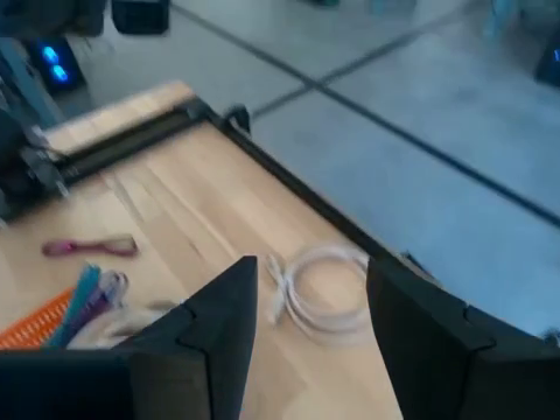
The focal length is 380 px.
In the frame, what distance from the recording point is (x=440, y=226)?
1.659m

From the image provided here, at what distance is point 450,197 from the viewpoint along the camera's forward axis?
1767 millimetres

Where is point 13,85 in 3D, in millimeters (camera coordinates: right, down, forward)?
(-1531, -713, 2159)

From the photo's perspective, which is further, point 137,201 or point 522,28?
point 522,28

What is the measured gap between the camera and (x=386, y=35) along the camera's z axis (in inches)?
113.37

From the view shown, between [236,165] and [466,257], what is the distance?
122.3 cm

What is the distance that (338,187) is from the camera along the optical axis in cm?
183.3

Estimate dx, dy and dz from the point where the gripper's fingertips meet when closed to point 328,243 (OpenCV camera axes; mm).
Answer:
(64, 33, 481)

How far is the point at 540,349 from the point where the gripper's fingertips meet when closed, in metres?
0.058

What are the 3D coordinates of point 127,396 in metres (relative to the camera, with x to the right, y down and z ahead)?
(-0.014, 0.017, 0.034)

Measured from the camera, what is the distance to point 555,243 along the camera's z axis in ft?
5.193

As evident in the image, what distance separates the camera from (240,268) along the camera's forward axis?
0.096 m

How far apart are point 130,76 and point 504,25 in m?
2.822

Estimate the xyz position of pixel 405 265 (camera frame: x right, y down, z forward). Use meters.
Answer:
(0.180, 0.079, 0.543)

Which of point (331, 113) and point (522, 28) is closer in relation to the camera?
point (331, 113)

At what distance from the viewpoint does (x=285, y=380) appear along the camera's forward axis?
45.9cm

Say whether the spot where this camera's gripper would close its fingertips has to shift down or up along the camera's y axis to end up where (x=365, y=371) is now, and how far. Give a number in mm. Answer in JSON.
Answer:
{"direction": "down", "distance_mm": 179}

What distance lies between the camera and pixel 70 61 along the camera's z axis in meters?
2.449

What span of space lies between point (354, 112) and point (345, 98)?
6.30 inches

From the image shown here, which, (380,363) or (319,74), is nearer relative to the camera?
(380,363)

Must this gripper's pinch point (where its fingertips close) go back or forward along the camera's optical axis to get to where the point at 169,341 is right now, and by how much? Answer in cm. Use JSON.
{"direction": "back", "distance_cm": 4.9}

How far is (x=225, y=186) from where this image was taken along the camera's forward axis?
2.224ft

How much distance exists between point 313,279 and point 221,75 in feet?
7.628

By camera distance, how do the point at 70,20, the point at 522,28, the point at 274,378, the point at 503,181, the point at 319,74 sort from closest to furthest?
the point at 70,20 < the point at 274,378 < the point at 503,181 < the point at 319,74 < the point at 522,28

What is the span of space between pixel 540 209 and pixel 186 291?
175.9cm

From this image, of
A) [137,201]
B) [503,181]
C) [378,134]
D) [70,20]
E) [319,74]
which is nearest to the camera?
[70,20]

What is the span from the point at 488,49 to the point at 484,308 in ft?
6.875
